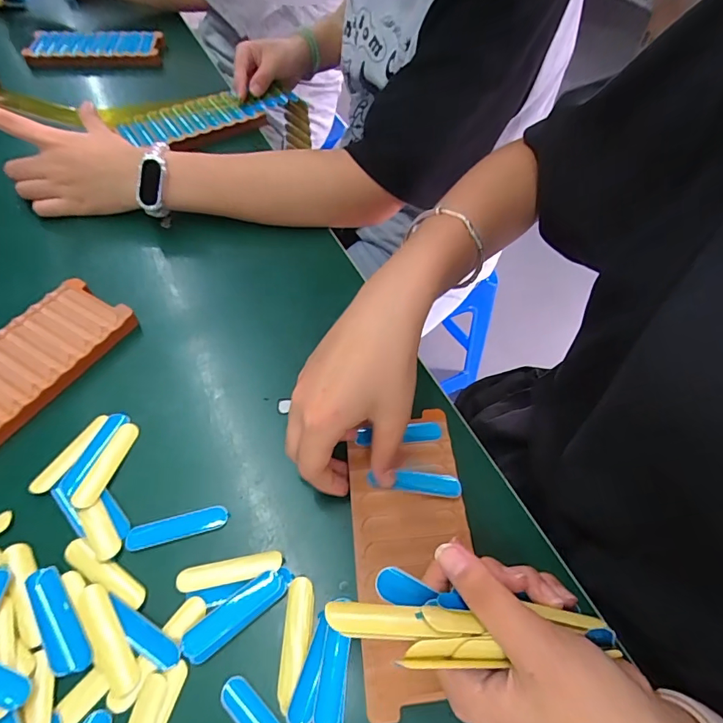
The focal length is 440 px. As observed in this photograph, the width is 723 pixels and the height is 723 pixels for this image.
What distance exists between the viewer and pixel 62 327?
0.36 meters

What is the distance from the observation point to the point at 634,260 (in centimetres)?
29.3

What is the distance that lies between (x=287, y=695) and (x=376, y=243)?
22.34 inches

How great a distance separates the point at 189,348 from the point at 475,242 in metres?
0.25

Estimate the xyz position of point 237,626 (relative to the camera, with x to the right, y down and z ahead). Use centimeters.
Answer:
(-7.3, 15.7, 26.6)

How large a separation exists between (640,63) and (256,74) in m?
0.46

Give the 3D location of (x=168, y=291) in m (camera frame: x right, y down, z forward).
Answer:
(-0.177, -0.064, 0.409)

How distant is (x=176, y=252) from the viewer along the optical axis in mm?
445

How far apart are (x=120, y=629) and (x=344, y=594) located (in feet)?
0.43

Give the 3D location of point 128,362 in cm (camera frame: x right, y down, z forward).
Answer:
(-19.1, 0.0, 36.6)

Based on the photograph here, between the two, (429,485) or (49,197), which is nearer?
(429,485)

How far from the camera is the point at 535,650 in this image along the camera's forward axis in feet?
0.59

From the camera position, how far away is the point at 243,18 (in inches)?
27.93

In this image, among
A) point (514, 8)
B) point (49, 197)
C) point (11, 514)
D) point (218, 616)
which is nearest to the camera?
point (218, 616)

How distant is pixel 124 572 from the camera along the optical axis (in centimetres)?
28.0

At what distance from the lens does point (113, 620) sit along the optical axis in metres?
0.27

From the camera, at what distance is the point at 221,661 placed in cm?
25.7

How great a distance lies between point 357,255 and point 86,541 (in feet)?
1.73

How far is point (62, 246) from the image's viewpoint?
43.4 cm

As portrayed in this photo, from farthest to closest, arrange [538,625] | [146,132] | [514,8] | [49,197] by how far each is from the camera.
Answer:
[146,132]
[49,197]
[514,8]
[538,625]

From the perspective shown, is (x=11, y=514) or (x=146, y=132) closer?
(x=11, y=514)

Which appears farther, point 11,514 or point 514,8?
point 514,8

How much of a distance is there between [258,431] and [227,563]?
9.2 centimetres
